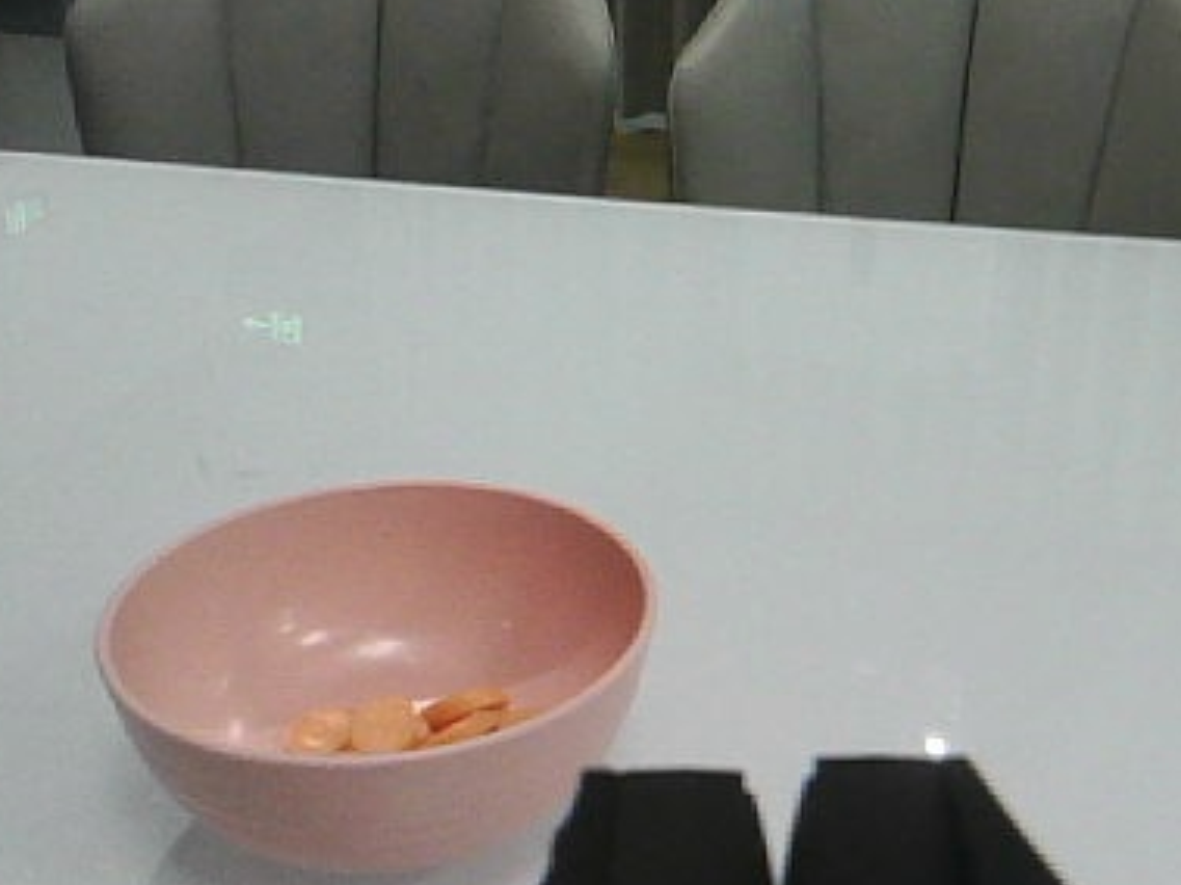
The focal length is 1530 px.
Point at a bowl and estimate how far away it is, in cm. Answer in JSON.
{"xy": [381, 668], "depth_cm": 43.0}
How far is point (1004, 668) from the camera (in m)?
0.475
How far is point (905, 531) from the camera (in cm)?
55.4
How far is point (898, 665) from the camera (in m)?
0.475
